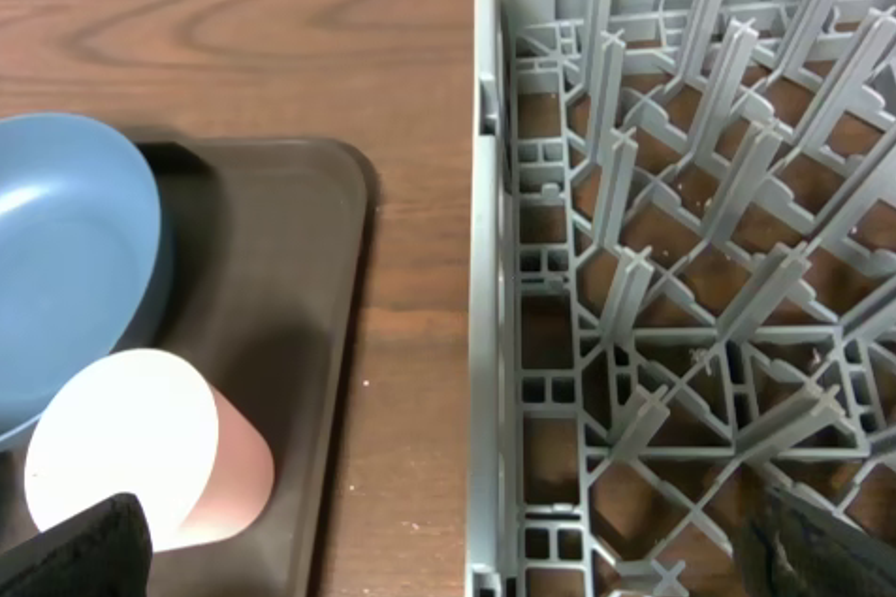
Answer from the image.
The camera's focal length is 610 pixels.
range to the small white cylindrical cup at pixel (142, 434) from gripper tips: 0.169 meters
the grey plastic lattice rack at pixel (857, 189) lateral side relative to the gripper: Right
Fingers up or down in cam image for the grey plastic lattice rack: Up
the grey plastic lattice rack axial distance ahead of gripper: 0.187 meters
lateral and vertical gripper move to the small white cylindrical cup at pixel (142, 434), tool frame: Left 0.109 meters, down 0.060 meters
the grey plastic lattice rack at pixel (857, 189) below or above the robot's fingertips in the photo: Above
